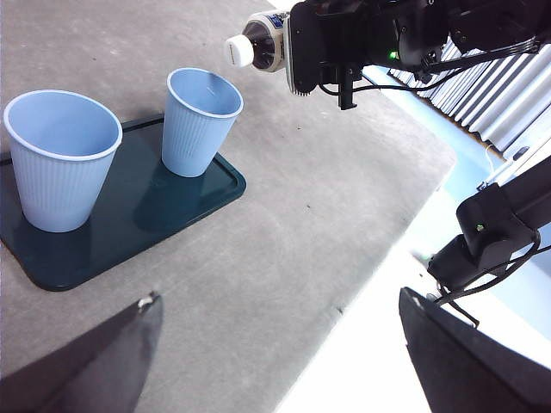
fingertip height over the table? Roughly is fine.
24 cm
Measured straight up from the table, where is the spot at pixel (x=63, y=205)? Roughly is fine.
5 cm
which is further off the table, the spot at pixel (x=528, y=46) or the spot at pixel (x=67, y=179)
The spot at pixel (x=528, y=46)
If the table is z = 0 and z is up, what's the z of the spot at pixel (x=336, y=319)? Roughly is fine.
0 cm
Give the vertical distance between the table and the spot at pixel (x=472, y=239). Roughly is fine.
9 cm
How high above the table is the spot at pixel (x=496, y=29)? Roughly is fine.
30 cm
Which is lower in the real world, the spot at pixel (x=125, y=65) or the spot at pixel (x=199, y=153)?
The spot at pixel (x=125, y=65)
